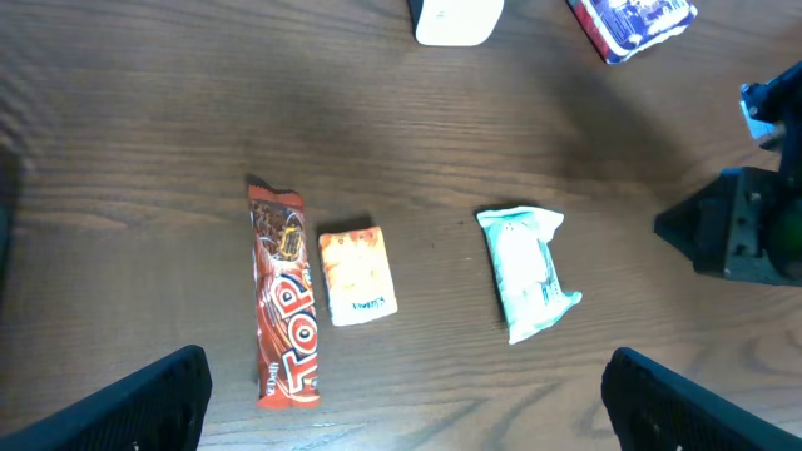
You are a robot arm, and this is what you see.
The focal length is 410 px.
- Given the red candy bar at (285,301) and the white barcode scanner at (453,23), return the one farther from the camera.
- the white barcode scanner
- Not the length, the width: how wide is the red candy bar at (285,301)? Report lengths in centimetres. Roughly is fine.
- around 4 cm
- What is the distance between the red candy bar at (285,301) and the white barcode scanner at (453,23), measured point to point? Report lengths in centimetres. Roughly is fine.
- around 32 cm
